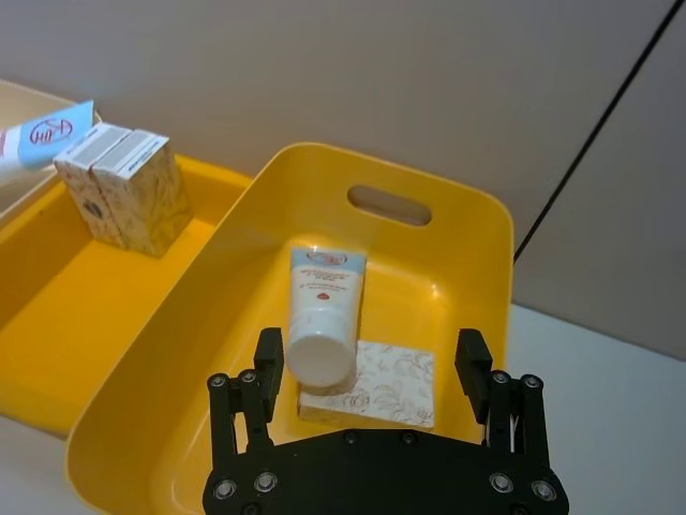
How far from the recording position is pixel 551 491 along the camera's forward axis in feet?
0.360

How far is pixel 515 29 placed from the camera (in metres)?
0.260

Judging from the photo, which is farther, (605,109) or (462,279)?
(462,279)

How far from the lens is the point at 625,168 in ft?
0.980

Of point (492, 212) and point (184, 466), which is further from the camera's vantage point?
point (492, 212)

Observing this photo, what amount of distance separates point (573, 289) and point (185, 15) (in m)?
0.411

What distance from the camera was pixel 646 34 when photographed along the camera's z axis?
24.0 centimetres

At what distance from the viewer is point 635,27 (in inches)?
9.42

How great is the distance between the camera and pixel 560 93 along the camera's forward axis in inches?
10.97

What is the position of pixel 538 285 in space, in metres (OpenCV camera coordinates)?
(0.187, 0.027, 0.406)

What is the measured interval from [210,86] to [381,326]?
265mm

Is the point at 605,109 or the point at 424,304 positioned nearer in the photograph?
the point at 605,109

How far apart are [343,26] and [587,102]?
0.174 metres

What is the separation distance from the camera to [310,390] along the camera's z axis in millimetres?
303

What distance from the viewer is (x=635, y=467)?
34.1cm

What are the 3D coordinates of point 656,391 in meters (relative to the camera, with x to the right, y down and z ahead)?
(0.289, 0.124, 0.387)

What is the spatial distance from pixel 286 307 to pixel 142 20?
27.3 cm

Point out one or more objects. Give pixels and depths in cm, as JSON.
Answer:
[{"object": "flat carton", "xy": [375, 384], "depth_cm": 31.9}]
